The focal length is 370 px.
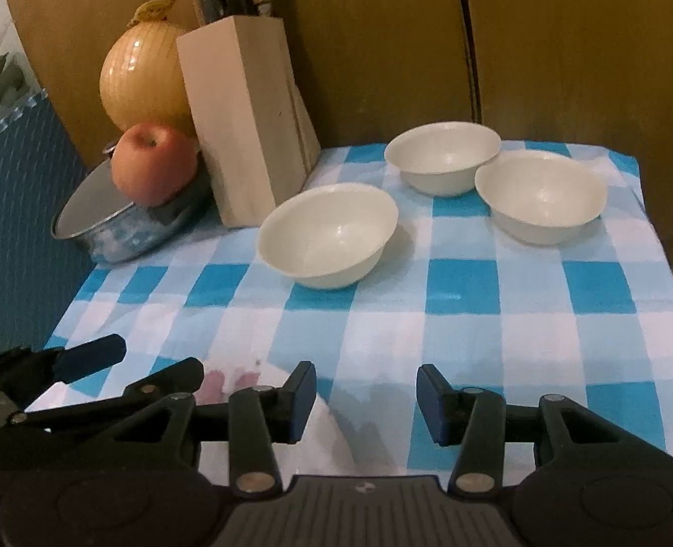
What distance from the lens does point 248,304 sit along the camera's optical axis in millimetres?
310

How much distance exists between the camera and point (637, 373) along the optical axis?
0.581 ft

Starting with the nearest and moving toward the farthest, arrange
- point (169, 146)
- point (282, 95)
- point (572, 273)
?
point (572, 273) → point (169, 146) → point (282, 95)

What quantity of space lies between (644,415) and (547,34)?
0.375 m

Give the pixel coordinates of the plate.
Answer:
[219,386]

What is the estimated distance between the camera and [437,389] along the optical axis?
10.4cm

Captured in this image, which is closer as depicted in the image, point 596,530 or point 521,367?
point 596,530

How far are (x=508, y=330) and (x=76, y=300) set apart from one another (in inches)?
19.04

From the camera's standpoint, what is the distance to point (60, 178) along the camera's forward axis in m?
0.664

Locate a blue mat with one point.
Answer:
[6,217]

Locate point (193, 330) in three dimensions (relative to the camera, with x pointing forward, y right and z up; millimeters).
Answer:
(304, -125, -48)

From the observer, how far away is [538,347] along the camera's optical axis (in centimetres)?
21.5

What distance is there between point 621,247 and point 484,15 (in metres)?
0.274

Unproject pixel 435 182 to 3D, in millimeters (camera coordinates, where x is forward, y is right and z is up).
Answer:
(316, 87, 81)

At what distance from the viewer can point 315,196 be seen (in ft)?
1.069

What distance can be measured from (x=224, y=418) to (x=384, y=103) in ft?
1.391

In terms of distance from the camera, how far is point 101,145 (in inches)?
23.36

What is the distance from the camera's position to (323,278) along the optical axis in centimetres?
25.9

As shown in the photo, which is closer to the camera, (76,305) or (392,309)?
(392,309)
